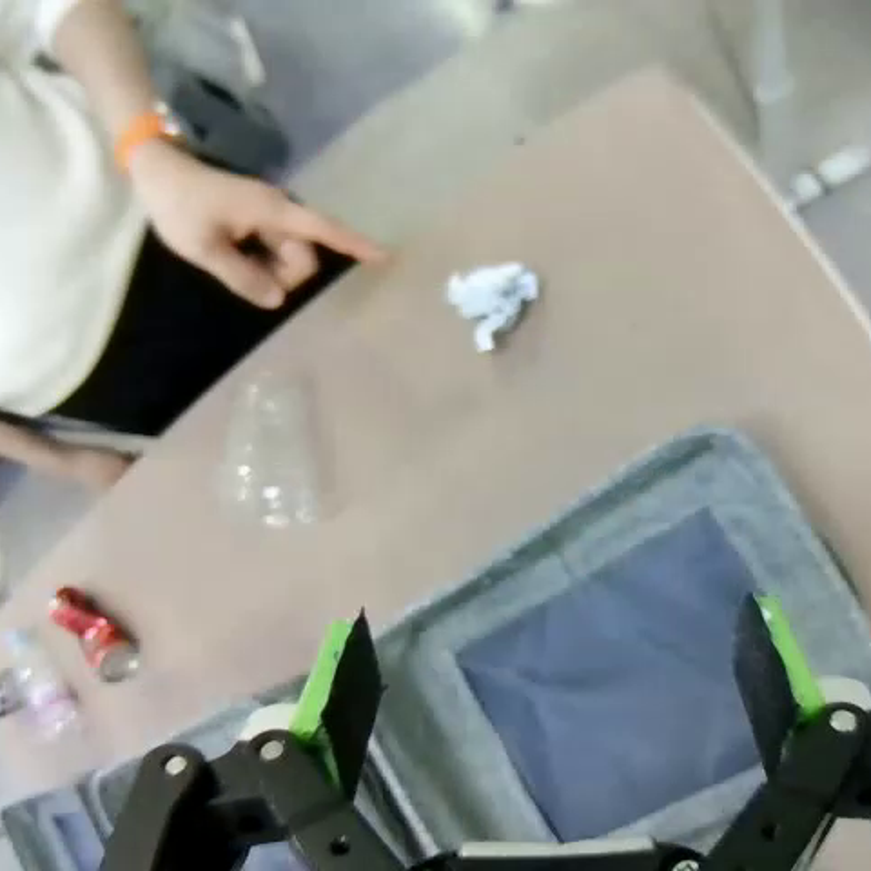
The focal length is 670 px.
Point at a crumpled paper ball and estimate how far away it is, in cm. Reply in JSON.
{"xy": [492, 303], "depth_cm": 44.6}
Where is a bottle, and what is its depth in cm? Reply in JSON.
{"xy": [24, 694], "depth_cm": 60.9}
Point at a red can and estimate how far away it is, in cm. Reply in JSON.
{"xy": [88, 630], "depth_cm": 57.3}
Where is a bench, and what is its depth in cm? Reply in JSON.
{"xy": [668, 254], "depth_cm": 43.0}
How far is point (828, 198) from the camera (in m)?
1.21
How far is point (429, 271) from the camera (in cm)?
49.8
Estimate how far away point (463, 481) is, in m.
0.47
